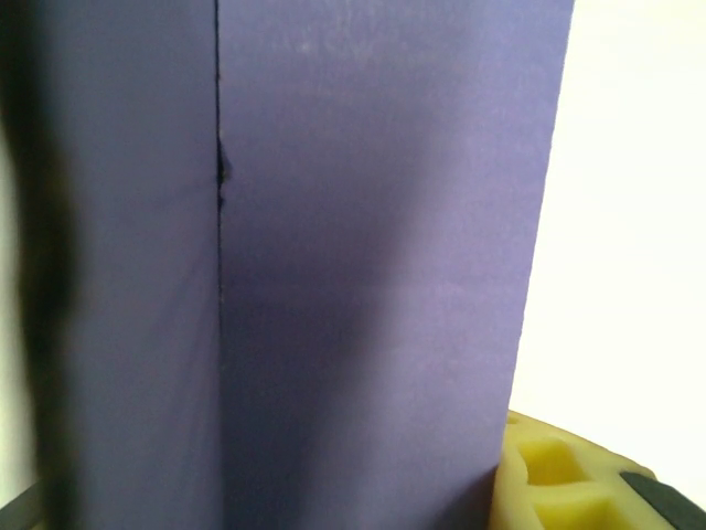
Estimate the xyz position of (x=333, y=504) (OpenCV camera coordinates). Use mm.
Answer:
(-2, 37, 67)

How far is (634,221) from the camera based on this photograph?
0.606 feet

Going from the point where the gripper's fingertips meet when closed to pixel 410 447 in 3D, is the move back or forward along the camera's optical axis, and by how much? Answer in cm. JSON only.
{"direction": "back", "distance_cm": 2.7}

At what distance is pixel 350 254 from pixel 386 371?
0.71 inches

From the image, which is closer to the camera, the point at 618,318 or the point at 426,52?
the point at 426,52

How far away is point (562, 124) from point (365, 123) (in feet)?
0.560

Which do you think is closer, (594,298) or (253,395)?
(253,395)

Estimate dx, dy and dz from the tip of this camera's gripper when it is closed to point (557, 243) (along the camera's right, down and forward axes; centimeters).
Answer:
(9.0, -4.4, 9.6)

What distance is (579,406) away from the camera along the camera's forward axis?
0.185m

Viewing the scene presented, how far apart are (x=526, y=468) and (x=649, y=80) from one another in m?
0.195

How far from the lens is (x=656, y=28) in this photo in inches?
7.35

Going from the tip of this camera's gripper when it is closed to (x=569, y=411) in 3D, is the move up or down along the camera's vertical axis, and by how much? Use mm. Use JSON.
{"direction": "down", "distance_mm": 29}

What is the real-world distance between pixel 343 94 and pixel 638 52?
0.198 m

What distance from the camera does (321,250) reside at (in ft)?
0.193

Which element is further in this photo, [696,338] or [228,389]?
[696,338]

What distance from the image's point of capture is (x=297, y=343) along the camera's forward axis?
6.1 centimetres

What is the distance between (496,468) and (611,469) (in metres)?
0.016

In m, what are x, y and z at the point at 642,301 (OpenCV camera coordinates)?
(0.125, 0.016, 0.183)

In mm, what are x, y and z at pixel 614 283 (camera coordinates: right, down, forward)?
(115, 8, 185)

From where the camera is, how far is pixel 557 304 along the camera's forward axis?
0.618 ft

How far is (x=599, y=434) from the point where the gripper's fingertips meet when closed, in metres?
0.143

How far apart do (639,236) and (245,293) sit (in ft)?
0.615

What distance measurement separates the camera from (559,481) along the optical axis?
0.064 m

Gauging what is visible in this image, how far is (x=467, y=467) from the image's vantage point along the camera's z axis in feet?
0.215

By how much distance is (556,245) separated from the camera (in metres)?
0.190
